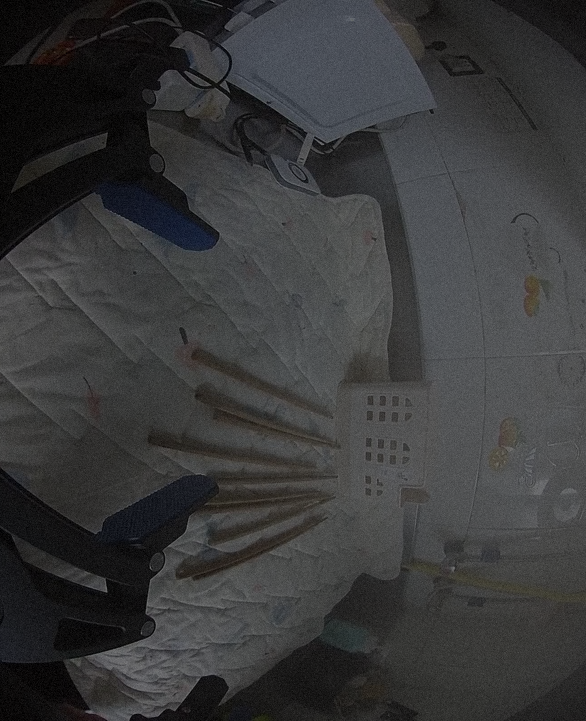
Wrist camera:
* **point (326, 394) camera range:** 39.6 cm
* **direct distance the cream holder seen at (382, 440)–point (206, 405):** 25.1 cm
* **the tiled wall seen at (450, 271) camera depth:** 38.8 cm
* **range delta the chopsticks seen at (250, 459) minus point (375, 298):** -17.2 cm
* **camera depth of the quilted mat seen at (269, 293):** 30.3 cm
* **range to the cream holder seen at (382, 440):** 36.8 cm
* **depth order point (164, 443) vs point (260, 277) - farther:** point (260, 277)
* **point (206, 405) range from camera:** 23.5 cm
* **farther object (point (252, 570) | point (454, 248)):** point (454, 248)
